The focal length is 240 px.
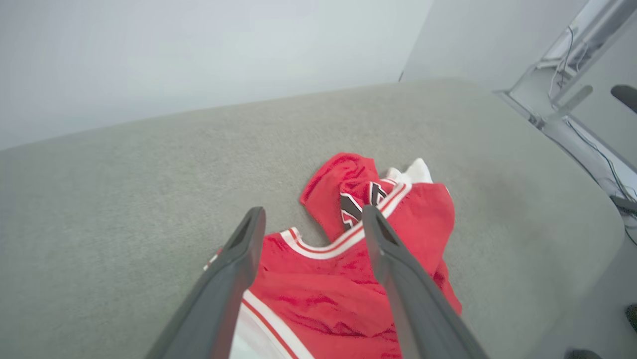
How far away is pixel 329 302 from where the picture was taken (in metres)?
0.21

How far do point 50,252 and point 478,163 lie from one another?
0.59 metres

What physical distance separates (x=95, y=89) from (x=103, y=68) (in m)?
0.05

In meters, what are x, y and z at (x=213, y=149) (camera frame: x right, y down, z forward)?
(-0.143, -0.033, 0.339)

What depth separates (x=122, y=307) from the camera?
8.32 inches

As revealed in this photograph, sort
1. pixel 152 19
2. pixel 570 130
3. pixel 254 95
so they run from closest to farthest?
1. pixel 152 19
2. pixel 254 95
3. pixel 570 130

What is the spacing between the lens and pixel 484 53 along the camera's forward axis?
97.9cm

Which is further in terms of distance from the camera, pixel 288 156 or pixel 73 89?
pixel 73 89

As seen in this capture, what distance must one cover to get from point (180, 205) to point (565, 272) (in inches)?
20.73

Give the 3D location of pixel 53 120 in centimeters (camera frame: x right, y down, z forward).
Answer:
(-49.5, -10.0, 43.4)

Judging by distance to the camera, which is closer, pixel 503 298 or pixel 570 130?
pixel 503 298

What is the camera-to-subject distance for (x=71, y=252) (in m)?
0.23

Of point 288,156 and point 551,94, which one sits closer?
point 288,156

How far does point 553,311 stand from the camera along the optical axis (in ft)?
0.96

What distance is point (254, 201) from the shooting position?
0.29 m

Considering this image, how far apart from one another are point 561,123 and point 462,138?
4.569 feet

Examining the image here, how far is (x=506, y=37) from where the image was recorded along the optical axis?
3.147 ft

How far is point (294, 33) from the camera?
1.717 ft

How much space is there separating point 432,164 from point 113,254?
16.96 inches

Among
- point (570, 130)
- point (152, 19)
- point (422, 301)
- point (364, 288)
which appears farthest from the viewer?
point (570, 130)

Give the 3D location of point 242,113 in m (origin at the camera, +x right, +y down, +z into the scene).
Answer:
(-0.124, -0.099, 0.406)

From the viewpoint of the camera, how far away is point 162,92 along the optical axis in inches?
19.41

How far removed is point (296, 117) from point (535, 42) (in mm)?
1302
